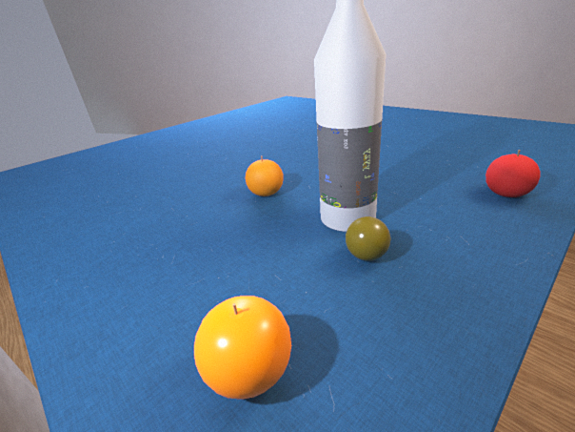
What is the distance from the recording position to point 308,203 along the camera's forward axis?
0.554 m

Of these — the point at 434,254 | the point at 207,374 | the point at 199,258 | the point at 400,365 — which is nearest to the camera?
the point at 207,374

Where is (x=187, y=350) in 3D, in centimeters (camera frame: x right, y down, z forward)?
(-10.1, 13.5, 31.6)

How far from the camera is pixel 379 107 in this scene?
391 millimetres

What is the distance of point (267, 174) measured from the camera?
1.814 feet

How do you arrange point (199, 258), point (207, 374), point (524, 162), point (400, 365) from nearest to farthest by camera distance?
point (207, 374), point (400, 365), point (199, 258), point (524, 162)

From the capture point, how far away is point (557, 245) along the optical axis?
399mm

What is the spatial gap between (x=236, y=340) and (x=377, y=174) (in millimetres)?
308

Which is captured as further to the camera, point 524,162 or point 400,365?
point 524,162

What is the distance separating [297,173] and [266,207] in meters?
0.155

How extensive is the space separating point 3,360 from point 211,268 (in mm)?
1004

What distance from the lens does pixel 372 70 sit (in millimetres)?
360

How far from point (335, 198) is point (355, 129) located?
10.4cm

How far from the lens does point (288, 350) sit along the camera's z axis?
258 millimetres

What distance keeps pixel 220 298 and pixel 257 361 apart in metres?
0.151

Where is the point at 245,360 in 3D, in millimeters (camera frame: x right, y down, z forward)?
(-31, 106, 231)

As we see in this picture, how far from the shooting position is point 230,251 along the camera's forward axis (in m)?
0.453

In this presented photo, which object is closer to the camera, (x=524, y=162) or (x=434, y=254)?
(x=434, y=254)

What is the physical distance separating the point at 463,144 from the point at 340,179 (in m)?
0.477

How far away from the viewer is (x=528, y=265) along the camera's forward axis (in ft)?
1.223

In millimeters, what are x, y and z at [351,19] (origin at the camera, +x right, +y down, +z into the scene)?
(72, -220, 348)

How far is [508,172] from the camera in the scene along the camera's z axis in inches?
18.78
